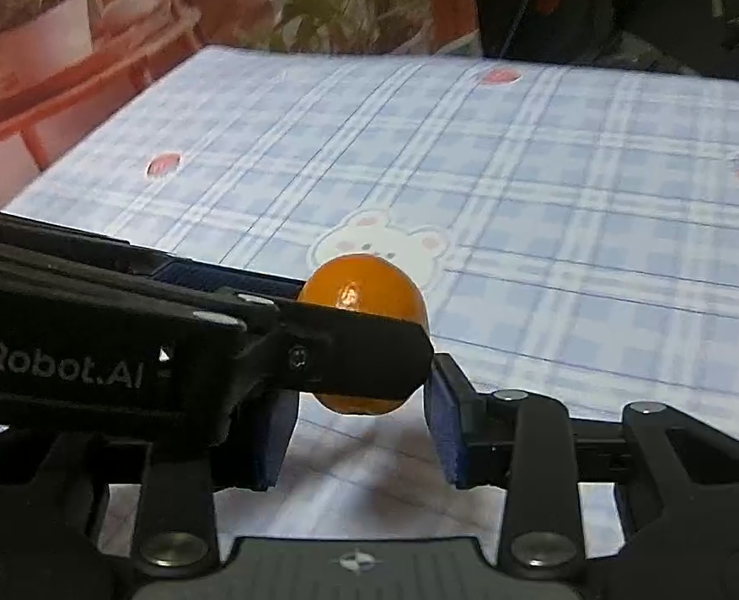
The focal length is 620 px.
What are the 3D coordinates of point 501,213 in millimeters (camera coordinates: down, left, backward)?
(-38, -59, -276)

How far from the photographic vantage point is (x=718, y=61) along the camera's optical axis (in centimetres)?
82.1

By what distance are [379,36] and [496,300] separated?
85.7 cm

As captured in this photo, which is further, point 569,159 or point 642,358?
point 569,159

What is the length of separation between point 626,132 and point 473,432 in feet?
0.831

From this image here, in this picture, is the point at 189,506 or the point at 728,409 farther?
the point at 728,409

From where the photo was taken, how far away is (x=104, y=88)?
783 mm

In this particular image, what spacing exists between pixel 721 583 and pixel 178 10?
910 millimetres

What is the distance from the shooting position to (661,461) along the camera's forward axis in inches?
2.95

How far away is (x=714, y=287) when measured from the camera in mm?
215

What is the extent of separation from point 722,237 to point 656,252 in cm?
3.1

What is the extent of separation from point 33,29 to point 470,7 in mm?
765

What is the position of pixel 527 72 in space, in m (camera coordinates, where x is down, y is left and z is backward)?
(-0.140, -0.100, -0.367)

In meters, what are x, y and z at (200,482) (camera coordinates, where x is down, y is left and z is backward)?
(0.023, 0.020, -0.073)

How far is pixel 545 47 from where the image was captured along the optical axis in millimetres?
1112

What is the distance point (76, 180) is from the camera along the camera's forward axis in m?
0.410

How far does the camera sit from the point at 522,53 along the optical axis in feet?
3.836

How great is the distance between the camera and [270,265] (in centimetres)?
29.0

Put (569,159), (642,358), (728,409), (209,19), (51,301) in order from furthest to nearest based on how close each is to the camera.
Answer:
(209,19) → (569,159) → (642,358) → (728,409) → (51,301)

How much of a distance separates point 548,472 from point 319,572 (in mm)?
33

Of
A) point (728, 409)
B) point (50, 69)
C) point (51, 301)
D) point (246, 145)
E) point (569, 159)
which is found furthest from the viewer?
point (50, 69)

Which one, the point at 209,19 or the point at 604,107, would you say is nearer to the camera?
the point at 604,107

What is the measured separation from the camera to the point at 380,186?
1.027 feet
